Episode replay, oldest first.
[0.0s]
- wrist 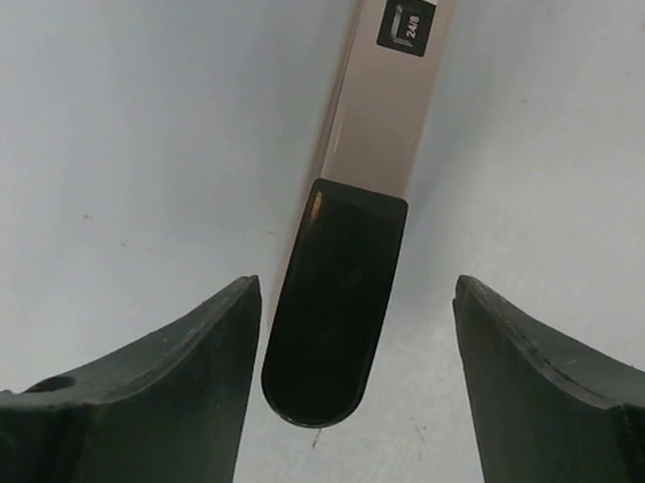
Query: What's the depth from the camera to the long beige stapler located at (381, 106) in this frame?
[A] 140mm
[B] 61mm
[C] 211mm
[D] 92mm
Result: [A] 140mm
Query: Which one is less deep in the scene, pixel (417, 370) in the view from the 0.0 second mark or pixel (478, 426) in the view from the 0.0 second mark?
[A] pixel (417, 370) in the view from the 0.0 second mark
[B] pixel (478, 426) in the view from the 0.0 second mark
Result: [B] pixel (478, 426) in the view from the 0.0 second mark
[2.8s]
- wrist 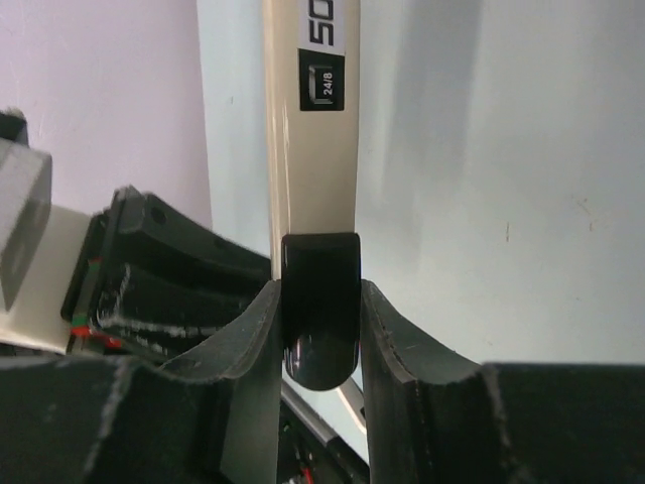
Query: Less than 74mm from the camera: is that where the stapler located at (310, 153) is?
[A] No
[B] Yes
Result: [A] No
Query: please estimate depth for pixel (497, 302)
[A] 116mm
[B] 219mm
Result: [B] 219mm
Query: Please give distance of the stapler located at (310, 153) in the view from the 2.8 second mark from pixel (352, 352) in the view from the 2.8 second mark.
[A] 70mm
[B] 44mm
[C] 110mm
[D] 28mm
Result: [A] 70mm
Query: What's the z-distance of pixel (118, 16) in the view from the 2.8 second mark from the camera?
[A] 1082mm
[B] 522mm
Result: [B] 522mm
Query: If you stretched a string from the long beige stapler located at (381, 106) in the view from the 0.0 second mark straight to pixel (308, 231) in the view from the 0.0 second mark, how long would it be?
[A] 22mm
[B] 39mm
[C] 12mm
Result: [B] 39mm
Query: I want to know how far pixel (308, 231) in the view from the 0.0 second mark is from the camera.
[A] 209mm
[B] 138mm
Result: [B] 138mm
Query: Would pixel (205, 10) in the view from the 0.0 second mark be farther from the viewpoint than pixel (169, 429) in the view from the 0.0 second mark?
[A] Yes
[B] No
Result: [A] Yes
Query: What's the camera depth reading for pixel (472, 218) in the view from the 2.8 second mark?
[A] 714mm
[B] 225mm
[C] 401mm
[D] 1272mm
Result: [B] 225mm
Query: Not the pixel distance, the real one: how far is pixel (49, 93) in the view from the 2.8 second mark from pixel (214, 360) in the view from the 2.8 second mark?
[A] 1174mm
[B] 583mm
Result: [B] 583mm
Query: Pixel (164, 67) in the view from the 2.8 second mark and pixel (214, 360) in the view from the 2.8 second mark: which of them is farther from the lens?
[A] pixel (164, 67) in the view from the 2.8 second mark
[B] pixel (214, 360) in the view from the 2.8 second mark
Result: [A] pixel (164, 67) in the view from the 2.8 second mark
